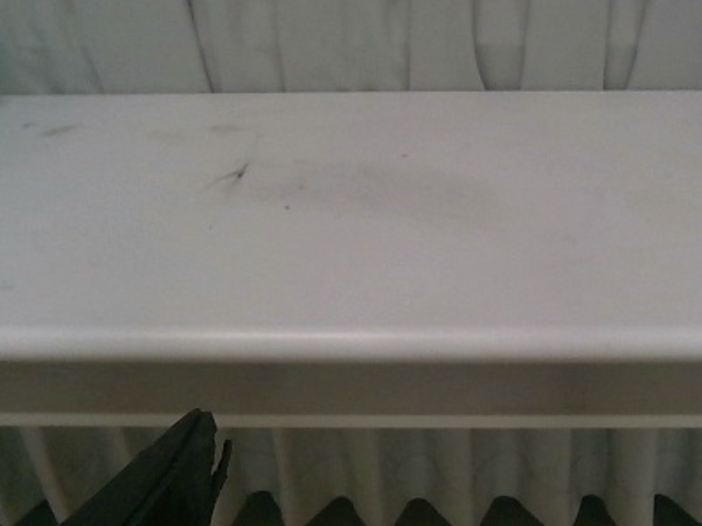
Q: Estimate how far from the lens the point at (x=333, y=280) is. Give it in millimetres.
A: It's 461 millimetres away.
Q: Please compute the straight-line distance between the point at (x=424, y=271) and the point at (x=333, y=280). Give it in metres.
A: I get 0.060 metres.
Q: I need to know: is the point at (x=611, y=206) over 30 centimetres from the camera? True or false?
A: True.
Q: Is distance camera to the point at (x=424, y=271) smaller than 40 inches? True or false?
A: True.
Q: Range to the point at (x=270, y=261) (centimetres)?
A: Estimated at 48.4 centimetres.
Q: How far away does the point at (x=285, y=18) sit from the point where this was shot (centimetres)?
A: It's 69.7 centimetres away.
